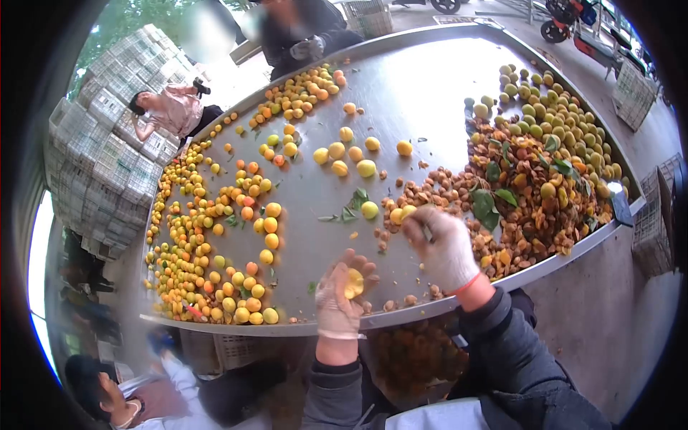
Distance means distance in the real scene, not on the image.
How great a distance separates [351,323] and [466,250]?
18.9cm

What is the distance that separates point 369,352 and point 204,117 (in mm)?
1724

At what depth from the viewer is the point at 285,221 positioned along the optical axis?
1.904 feet

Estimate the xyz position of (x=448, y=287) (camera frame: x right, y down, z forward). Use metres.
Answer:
(0.123, 0.091, 0.258)

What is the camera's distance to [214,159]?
85.7 centimetres

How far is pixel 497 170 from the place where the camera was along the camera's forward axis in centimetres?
41.6

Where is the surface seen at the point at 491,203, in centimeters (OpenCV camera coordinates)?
(29.5, -2.9, 40.8)

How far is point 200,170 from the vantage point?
0.867 m

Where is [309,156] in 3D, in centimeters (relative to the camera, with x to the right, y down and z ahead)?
(-13.6, -18.6, 65.4)

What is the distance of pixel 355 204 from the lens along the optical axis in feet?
1.724

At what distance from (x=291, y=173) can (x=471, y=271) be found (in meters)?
0.568

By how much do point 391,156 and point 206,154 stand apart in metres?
0.921

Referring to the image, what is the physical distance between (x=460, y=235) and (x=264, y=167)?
66.5 cm

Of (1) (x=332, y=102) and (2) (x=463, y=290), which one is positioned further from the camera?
(1) (x=332, y=102)

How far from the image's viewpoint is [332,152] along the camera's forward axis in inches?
22.78

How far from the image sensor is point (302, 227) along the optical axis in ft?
1.827

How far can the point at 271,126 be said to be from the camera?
796 millimetres

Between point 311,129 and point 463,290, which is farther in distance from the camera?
point 311,129

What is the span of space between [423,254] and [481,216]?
0.773 ft

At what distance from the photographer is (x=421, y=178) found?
1.632 ft
